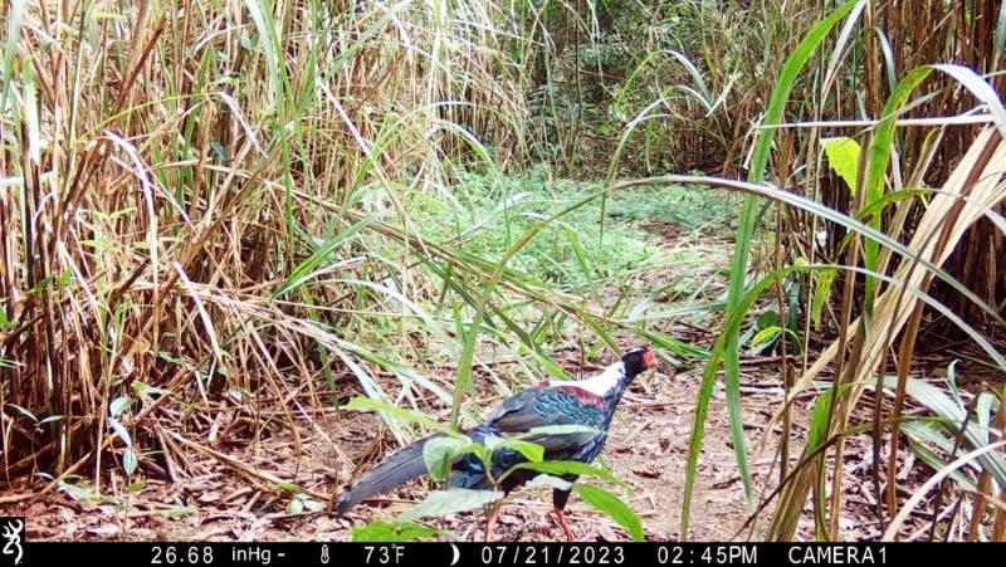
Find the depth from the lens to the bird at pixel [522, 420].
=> 8.1 feet
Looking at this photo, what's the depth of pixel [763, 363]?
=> 10.8 feet
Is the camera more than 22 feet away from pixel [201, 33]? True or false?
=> false
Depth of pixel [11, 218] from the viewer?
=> 8.0 feet
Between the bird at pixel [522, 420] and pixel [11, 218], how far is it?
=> 3.1 feet
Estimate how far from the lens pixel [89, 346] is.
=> 8.3 feet
